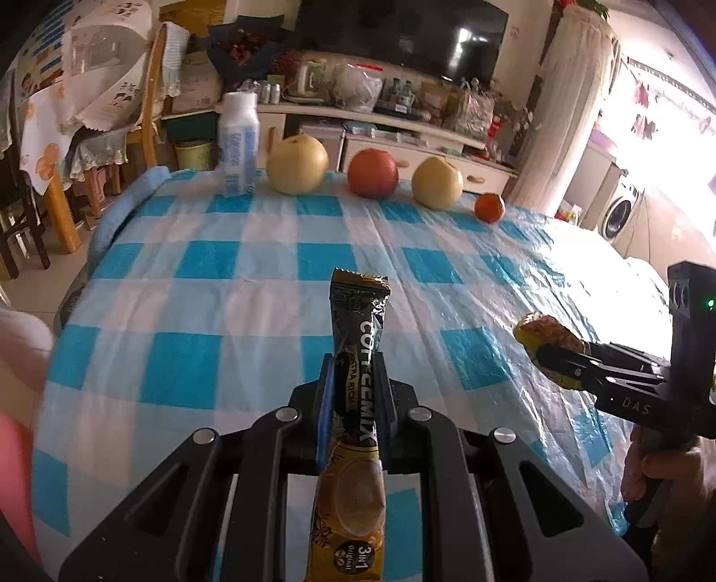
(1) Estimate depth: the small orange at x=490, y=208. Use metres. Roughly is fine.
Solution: Roughly 0.39 metres.
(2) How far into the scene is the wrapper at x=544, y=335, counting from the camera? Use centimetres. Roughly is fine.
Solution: Roughly 16 centimetres.
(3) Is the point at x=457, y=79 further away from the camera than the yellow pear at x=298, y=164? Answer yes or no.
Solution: Yes.
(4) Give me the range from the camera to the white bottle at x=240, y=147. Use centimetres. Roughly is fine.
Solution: Roughly 27 centimetres.
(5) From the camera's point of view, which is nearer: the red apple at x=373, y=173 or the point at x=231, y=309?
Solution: The point at x=231, y=309.
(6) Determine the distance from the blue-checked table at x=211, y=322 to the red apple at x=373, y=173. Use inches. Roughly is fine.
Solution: Roughly 11 inches.
